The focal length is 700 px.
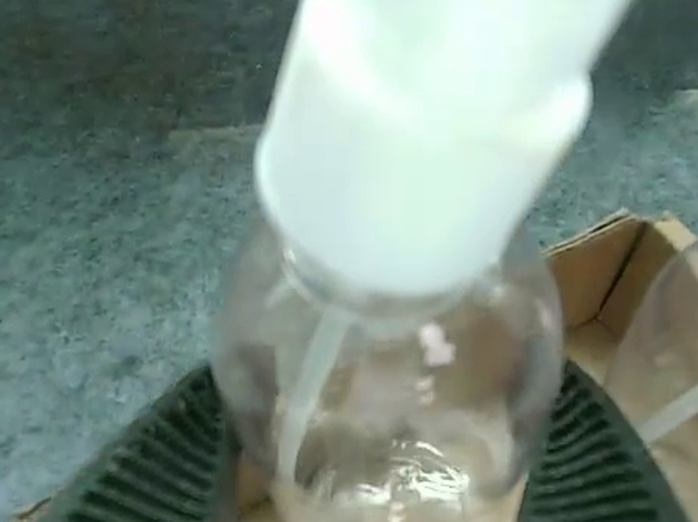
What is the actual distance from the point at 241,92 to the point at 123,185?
0.053m

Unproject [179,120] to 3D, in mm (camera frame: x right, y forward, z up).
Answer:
(-58, 238, 48)

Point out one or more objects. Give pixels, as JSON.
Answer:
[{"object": "clear bottle", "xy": [389, 390]}]

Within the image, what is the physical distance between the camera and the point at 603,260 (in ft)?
0.530

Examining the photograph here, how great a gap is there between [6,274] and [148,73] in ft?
0.290

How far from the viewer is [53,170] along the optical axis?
22.8cm

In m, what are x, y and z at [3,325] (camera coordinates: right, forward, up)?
(-0.094, 0.196, -0.017)

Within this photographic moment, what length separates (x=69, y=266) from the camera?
20.6 cm

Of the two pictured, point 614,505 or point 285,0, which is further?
point 285,0

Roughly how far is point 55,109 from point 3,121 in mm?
17

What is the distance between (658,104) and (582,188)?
0.048 meters

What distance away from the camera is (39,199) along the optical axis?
0.221 metres

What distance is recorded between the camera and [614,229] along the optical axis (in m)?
0.154

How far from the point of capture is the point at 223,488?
0.305 feet

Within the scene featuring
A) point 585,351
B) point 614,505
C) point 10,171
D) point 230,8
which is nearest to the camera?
point 614,505

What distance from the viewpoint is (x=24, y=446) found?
0.580 feet

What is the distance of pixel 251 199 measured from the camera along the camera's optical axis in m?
0.218

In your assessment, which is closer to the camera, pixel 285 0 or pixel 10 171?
pixel 10 171
